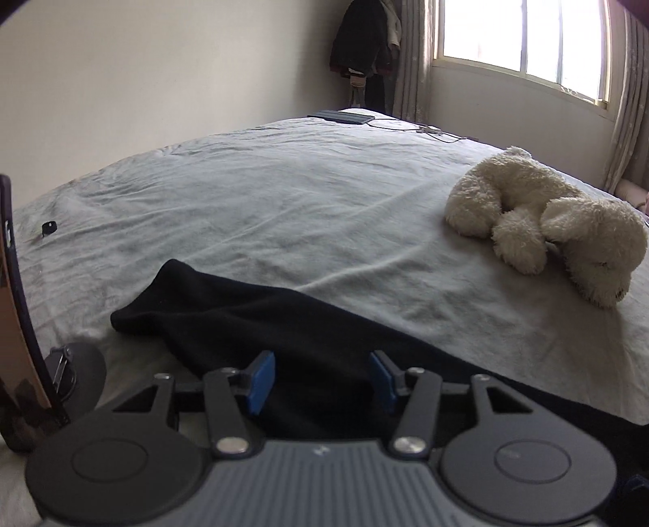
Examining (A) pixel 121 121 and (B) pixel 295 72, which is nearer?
(A) pixel 121 121

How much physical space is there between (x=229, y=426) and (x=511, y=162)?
43.6 cm

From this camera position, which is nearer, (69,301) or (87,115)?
(69,301)

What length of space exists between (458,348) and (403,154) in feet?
1.95

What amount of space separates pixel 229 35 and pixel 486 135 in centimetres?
182.2

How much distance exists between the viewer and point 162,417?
0.07 meters

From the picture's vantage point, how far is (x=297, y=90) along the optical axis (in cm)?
173.1

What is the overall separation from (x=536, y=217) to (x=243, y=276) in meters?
0.32

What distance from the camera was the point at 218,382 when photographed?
8.9 centimetres

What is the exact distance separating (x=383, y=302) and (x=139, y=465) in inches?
8.03

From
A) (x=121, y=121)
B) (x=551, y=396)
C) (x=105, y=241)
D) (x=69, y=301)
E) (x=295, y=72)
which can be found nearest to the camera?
(x=551, y=396)

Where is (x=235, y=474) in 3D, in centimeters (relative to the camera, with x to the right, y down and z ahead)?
(-1.7, 3.8, 5.1)

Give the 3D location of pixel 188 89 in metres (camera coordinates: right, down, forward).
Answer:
(-0.671, -0.991, 1.188)

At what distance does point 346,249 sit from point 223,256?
117 millimetres

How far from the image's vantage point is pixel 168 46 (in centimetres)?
96.4

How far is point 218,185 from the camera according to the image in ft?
1.44

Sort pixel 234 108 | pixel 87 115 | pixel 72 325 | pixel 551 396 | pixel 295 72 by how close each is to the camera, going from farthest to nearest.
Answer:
pixel 295 72, pixel 234 108, pixel 87 115, pixel 72 325, pixel 551 396

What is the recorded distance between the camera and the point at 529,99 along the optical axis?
1.42 m

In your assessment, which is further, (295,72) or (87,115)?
(295,72)

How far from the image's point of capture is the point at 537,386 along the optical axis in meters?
0.16

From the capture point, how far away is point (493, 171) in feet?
1.11

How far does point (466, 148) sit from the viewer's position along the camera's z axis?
2.785 feet

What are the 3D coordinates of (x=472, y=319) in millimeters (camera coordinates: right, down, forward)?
(119, 27, 216)
